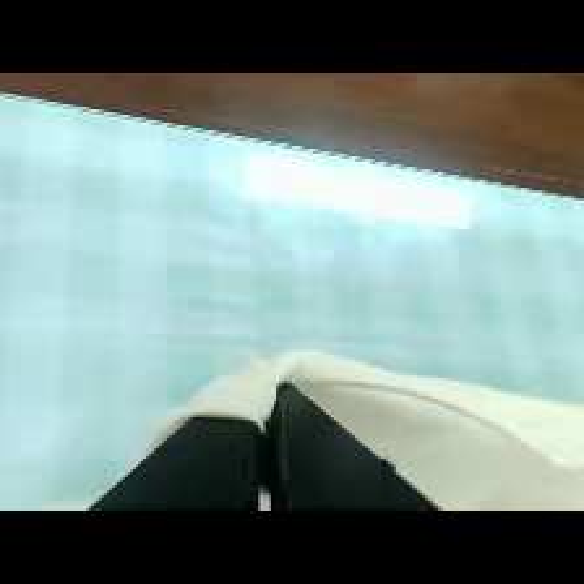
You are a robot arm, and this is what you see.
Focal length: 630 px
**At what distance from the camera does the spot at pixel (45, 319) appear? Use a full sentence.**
In this image, the depth of the spot at pixel (45, 319) is roughly 45.6 centimetres.

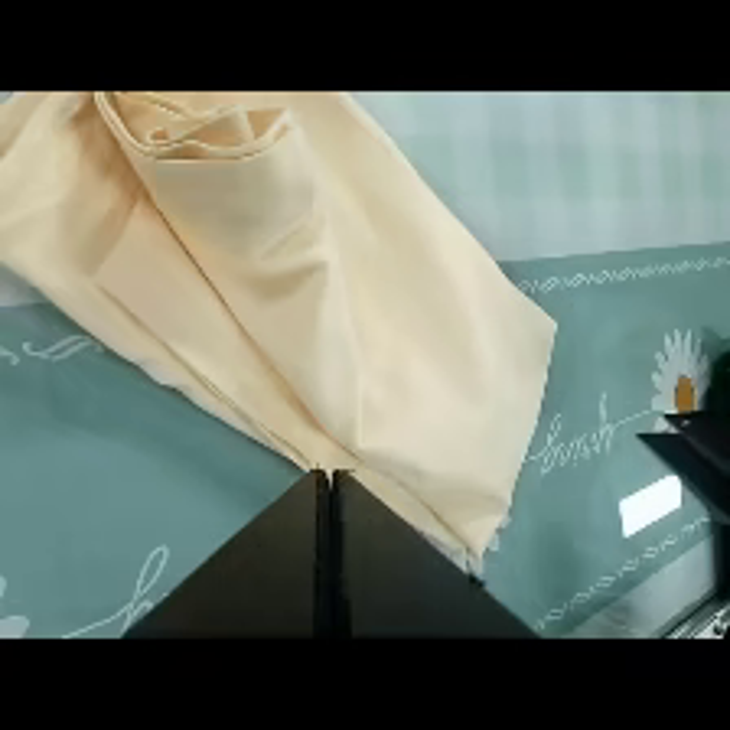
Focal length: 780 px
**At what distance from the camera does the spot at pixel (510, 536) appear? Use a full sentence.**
In this image, the depth of the spot at pixel (510, 536) is roughly 50.2 centimetres.

